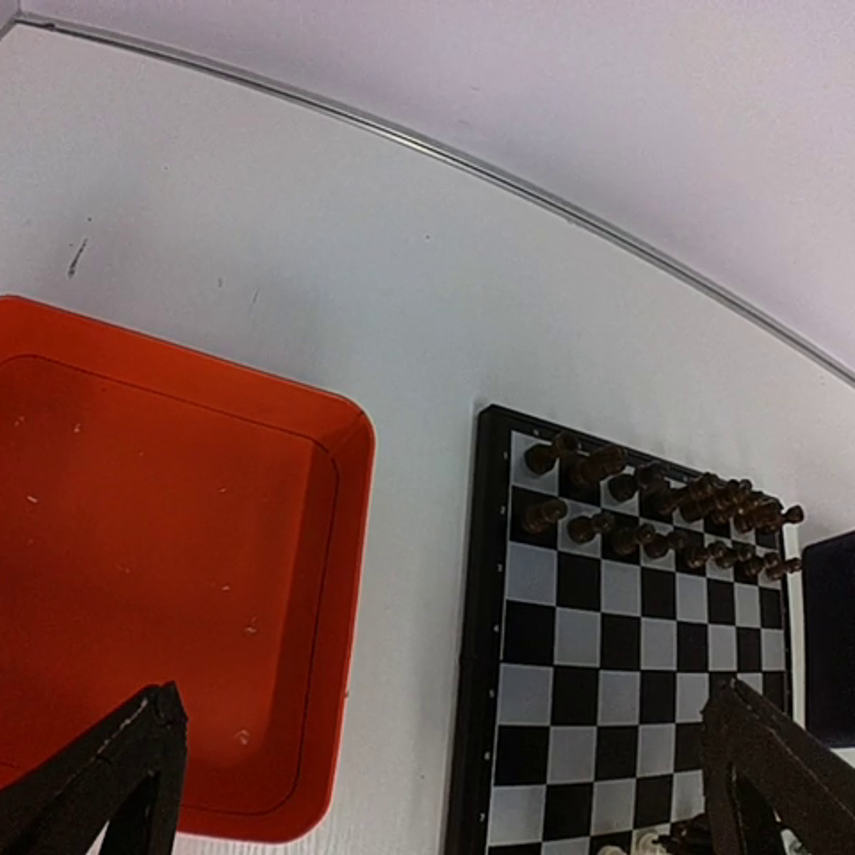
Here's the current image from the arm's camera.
[request] To find the board seen at (597, 651) in a copy of this photo flipped top-to-bottom, should you look on the right or left?
[reply] right
[request] If you kept only the pixel columns with index below width / 2, would the board seen at (597, 651) still be visible?
[reply] no
